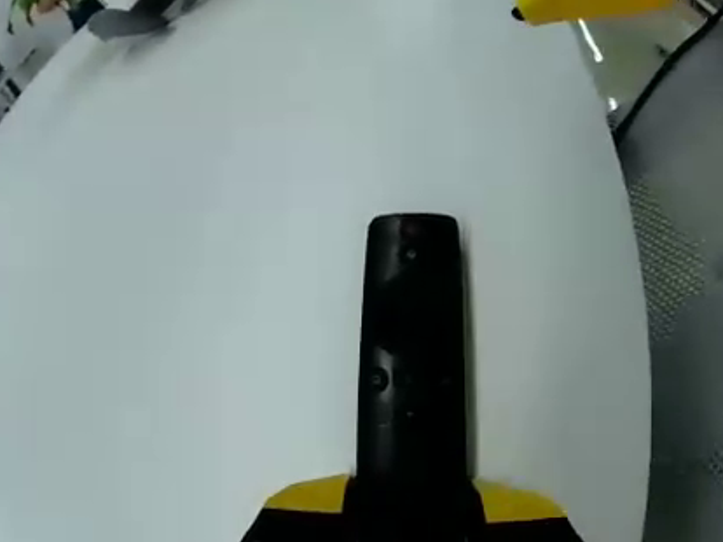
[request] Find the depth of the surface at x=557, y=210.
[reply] 6.1 inches
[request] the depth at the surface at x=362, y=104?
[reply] 8.1 inches
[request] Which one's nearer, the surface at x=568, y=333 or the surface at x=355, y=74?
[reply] The surface at x=568, y=333
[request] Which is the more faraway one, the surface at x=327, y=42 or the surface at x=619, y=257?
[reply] The surface at x=327, y=42
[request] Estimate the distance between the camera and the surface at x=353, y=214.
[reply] 6.7 inches
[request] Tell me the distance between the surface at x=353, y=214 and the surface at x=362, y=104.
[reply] 3.2 inches
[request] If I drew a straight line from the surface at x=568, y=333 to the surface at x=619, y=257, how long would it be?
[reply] 1.9 inches
